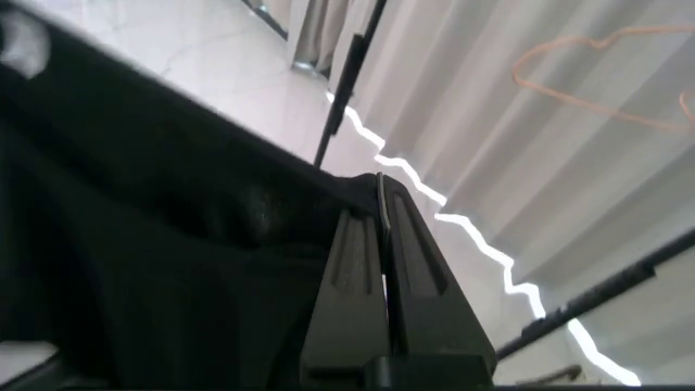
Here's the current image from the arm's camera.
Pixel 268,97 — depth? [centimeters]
180.6 cm.
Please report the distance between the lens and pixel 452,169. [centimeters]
159.4 cm.
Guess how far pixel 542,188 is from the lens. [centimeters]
130.6 cm.
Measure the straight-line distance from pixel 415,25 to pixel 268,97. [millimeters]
792 mm.
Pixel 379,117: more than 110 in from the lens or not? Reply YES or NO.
NO.
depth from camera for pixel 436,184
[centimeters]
168.4 cm.
